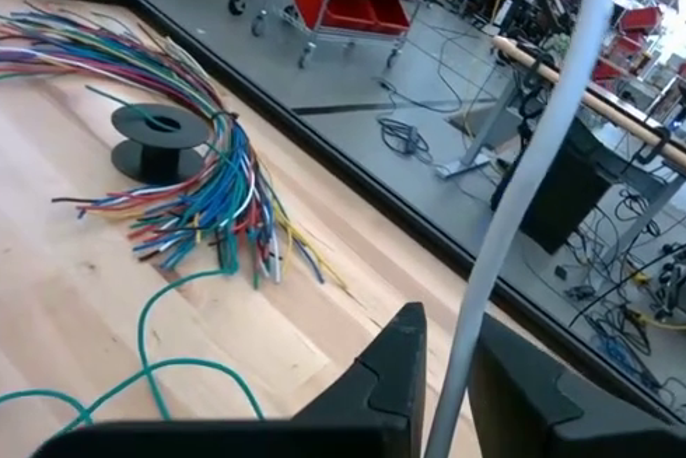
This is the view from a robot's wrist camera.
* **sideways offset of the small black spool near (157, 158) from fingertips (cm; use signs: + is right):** -19.8
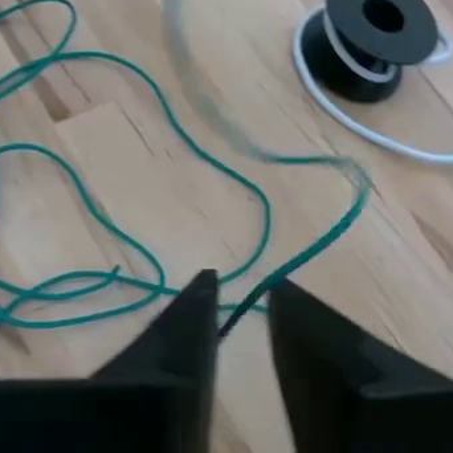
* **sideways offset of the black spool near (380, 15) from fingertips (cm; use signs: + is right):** 8.9
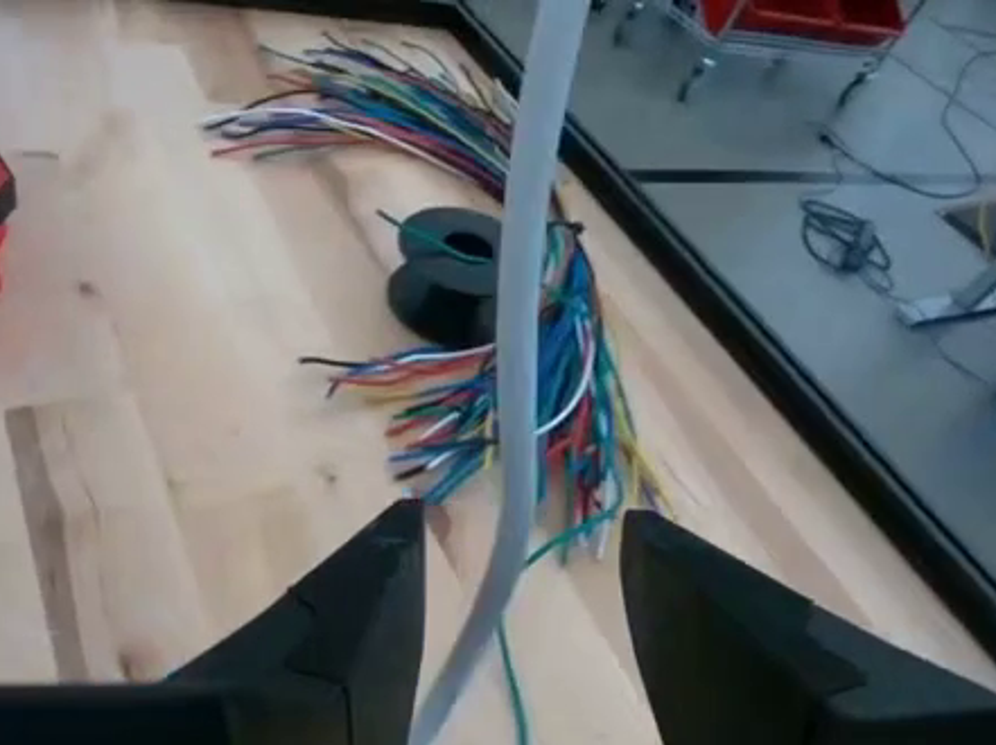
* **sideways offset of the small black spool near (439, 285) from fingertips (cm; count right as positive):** -2.0
